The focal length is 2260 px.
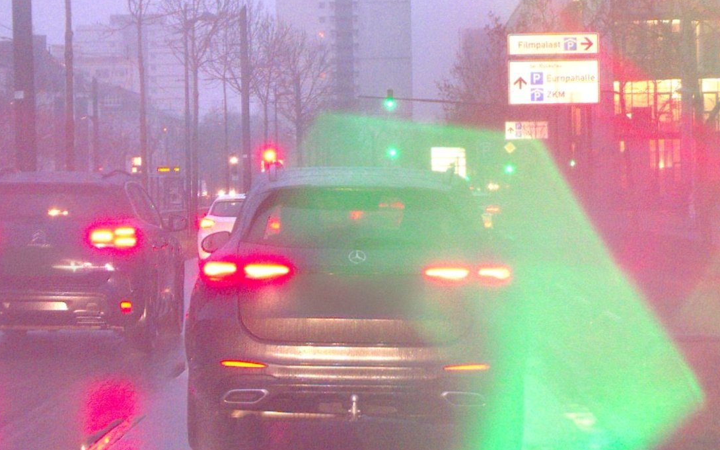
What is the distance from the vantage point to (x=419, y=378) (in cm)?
1151

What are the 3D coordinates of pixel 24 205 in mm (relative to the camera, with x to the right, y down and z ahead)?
(-2857, -162, 19361)

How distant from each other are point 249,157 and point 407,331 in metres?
1.19

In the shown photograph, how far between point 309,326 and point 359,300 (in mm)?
288

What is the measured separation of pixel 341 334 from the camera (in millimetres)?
11540

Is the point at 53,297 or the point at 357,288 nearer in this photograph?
the point at 357,288

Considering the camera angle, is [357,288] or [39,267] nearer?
[357,288]

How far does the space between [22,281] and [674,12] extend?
3119cm

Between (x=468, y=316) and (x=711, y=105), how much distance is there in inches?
1491

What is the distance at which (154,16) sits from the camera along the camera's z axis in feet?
180

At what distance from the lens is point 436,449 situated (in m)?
11.5

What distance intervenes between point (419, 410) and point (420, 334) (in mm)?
384

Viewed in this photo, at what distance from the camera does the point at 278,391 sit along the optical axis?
1150 cm

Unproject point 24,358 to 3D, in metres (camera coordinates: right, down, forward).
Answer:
(-2.86, 1.13, 19.44)

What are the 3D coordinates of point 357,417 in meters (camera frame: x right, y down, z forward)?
(-0.01, 0.97, 11.53)

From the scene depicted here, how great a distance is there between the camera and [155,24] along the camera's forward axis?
180 ft

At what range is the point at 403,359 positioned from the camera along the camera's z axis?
11.5 m

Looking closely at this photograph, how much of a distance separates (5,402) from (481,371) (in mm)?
8717

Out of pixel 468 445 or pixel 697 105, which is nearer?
pixel 468 445

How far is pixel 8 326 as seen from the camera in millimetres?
19429

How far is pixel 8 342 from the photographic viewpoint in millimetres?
19470

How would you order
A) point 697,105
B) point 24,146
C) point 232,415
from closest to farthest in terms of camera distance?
point 232,415 → point 24,146 → point 697,105

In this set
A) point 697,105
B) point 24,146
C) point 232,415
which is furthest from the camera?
point 697,105
